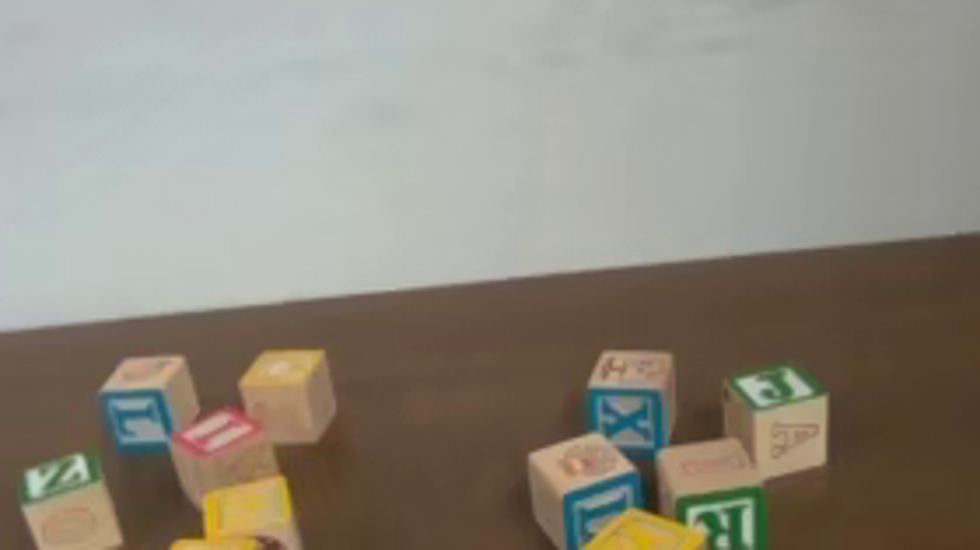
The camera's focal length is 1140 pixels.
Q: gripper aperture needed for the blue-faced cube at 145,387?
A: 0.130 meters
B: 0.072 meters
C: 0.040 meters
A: C
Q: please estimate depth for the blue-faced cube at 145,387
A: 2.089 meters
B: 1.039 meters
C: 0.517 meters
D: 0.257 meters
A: C
